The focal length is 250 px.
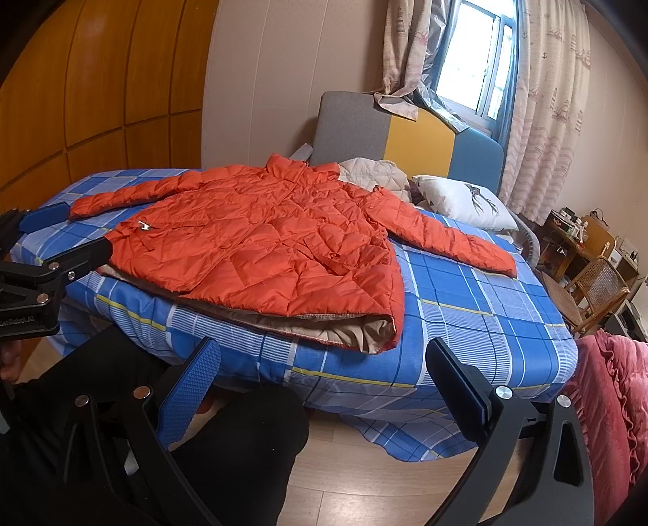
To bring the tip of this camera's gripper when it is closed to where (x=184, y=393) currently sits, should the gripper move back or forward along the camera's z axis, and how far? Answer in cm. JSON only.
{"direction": "back", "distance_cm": 5.4}

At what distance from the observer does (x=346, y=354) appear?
28.1cm

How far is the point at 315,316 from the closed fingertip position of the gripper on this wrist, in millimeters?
119

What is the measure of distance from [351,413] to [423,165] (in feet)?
4.193

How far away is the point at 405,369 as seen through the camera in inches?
11.19

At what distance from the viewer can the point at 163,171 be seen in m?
0.681

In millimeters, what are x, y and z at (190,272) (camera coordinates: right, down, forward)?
(-167, 1, 283)

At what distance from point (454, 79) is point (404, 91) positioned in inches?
21.85

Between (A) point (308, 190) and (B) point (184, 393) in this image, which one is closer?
(B) point (184, 393)

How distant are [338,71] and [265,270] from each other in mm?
1529

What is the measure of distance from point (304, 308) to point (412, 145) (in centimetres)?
125.8

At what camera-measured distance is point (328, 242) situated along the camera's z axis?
1.321ft

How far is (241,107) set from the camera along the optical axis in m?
1.382

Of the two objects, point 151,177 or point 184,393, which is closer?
point 184,393

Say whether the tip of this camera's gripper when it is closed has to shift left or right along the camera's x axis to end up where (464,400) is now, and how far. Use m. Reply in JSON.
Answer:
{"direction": "right", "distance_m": 0.050}

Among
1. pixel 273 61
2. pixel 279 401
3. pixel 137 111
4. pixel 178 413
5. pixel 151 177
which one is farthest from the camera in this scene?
pixel 273 61

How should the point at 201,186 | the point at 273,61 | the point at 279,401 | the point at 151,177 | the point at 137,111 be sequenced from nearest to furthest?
the point at 279,401 < the point at 201,186 < the point at 151,177 < the point at 137,111 < the point at 273,61

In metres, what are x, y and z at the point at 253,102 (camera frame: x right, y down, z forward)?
(-0.468, -1.149, 1.359)

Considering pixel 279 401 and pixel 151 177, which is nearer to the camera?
pixel 279 401

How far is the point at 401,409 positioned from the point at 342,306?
0.693 feet

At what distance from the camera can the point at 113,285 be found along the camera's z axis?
0.886 feet

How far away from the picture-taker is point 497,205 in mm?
978

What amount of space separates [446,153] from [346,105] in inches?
23.74

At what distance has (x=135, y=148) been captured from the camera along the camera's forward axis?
92.0 cm

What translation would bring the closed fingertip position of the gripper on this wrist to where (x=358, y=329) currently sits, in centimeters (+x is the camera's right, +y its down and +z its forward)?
(3.7, 2.6, 12.8)

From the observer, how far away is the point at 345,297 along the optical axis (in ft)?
0.829

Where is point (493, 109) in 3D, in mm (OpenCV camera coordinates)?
(1190, -1131, 1144)
